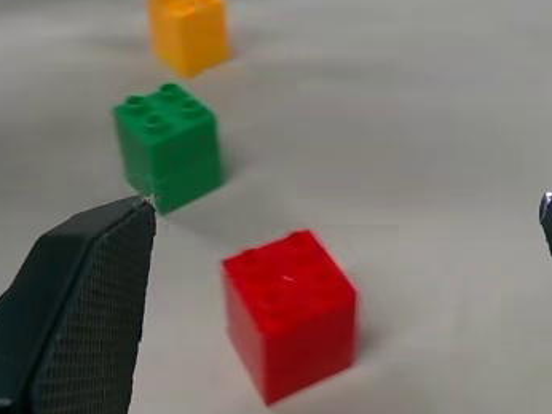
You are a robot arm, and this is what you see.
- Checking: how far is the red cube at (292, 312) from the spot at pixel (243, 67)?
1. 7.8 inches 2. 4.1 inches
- 1.
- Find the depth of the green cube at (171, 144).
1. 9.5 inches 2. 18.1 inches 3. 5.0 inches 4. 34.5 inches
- 1.
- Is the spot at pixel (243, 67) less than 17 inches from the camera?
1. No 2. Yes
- 2.
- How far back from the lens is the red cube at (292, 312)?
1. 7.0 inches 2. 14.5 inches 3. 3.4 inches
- 1.
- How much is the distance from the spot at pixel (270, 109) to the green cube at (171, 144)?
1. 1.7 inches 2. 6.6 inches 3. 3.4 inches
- 3.
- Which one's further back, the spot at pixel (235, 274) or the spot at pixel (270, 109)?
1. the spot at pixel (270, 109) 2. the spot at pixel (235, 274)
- 1.
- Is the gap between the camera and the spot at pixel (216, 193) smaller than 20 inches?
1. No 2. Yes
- 2.
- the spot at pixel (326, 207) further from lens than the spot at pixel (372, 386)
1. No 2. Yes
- 2.
